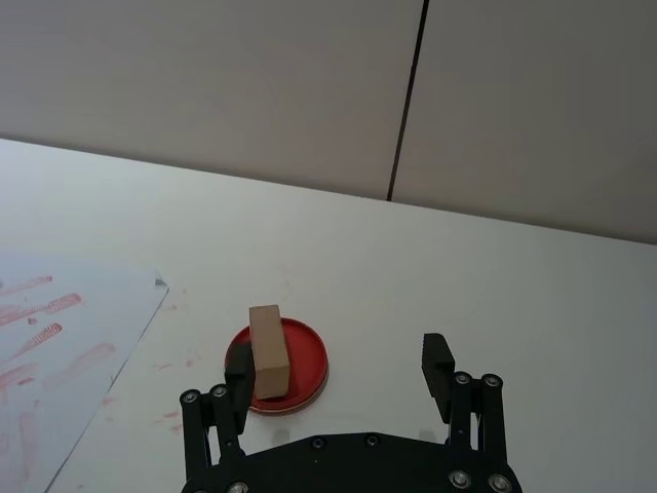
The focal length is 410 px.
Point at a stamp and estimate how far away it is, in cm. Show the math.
Location: (267, 348)
Edge pixels: (266, 306), (273, 397)
Apparent size = √((273 - 266)² + (397 - 306)²) = 91 px
True size ≈ 5.3 cm
Depth = focal length × true size / apparent size = 410 × 5.3 / 91 = 23.9 cm
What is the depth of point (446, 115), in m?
0.35
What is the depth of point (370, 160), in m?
0.40
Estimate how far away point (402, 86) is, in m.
0.34
